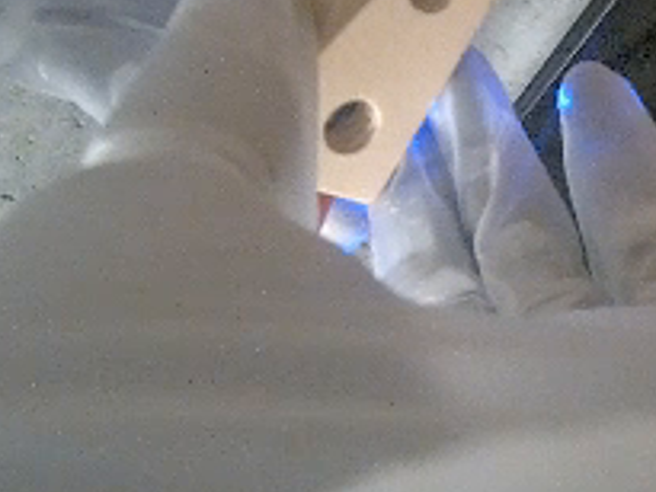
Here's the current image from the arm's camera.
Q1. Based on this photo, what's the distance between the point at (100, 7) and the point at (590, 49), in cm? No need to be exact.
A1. Around 65 centimetres, point to point.

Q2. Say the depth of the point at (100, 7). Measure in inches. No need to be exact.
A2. 8 inches, roughly.

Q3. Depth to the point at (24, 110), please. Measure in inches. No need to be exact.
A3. I'd estimate 29 inches.

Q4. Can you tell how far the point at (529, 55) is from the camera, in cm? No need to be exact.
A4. It's 81 centimetres away.

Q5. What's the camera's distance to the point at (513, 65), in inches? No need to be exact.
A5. About 32 inches from the camera.

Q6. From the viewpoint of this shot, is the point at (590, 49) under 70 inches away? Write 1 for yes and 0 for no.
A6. 1

